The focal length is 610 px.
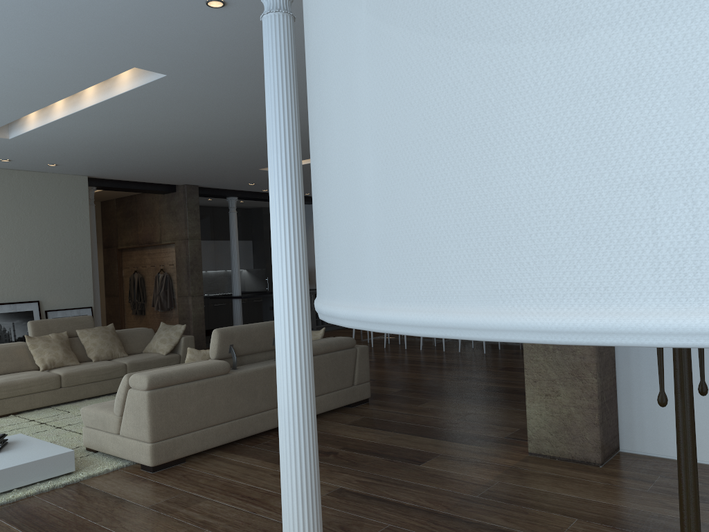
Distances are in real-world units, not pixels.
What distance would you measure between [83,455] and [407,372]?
4.23 metres

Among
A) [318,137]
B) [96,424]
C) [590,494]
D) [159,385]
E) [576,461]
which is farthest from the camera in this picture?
[96,424]

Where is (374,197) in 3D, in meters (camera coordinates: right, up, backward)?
(0.01, 0.05, -0.41)

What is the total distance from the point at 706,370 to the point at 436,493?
195 cm

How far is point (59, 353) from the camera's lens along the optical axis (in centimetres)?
717

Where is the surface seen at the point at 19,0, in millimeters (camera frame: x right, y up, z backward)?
(-1892, 1500, -3470)

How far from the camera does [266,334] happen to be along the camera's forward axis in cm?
548

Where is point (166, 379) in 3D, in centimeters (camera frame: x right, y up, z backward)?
(-137, -83, -448)

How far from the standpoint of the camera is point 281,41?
2858 millimetres

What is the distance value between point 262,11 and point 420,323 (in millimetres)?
3806

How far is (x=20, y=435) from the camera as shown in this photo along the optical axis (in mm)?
4909

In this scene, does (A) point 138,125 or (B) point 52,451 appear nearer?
(B) point 52,451

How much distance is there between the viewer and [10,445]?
4610 mm

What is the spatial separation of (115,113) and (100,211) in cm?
730

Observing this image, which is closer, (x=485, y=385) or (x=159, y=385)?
(x=159, y=385)

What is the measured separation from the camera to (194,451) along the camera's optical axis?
15.2 feet

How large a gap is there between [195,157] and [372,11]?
838cm

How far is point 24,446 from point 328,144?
16.3 ft

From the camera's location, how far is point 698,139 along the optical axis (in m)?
0.28

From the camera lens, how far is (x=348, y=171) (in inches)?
17.2

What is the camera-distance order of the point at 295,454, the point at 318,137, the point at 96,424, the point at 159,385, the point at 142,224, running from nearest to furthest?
the point at 318,137
the point at 295,454
the point at 159,385
the point at 96,424
the point at 142,224

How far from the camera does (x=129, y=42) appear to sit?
4168 mm

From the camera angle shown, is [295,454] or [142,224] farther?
[142,224]
